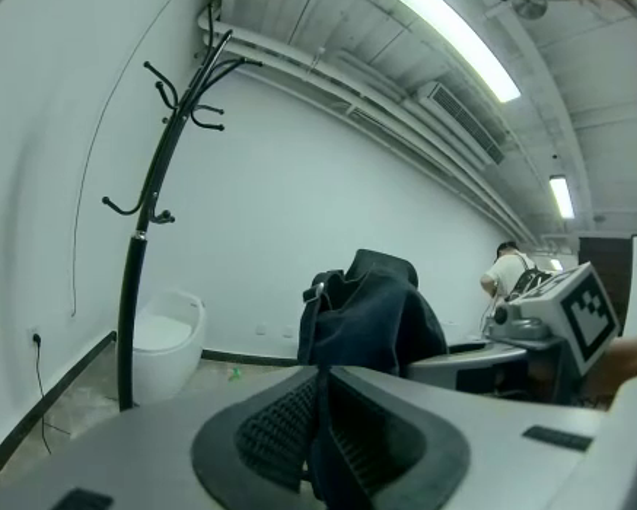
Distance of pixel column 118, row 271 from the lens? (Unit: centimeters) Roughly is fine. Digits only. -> 138
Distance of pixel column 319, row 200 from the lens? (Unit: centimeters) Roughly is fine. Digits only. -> 203
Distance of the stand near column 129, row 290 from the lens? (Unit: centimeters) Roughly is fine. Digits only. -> 53
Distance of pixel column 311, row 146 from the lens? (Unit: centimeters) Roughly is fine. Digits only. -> 196
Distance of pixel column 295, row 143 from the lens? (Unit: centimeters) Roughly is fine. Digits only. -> 191
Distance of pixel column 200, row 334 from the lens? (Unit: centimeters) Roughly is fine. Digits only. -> 131
